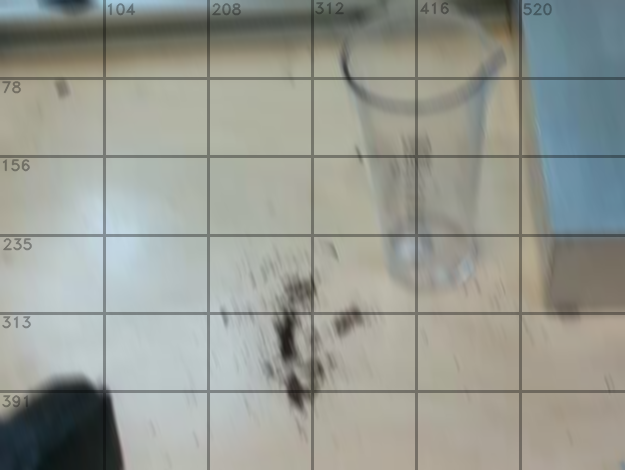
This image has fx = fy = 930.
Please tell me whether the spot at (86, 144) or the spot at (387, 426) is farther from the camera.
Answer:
spot at (86, 144)
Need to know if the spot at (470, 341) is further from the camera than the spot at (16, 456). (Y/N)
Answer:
Y.
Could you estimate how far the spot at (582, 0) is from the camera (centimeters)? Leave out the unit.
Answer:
43.0
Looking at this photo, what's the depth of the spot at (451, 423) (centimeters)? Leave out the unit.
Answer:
36.0
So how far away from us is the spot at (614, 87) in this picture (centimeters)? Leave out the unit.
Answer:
39.3
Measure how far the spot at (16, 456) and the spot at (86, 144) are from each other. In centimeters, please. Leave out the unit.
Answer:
40.5
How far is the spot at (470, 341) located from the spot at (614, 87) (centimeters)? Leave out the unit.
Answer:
12.6
